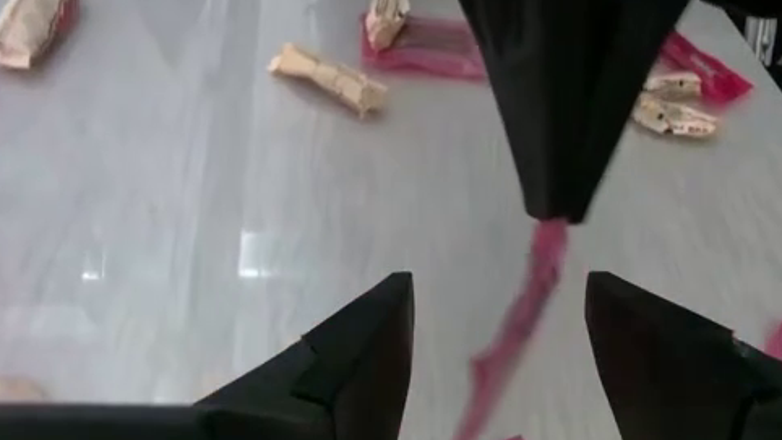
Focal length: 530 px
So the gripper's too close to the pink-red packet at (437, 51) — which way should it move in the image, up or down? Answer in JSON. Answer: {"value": "down"}
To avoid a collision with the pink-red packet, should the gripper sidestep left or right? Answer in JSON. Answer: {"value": "right"}
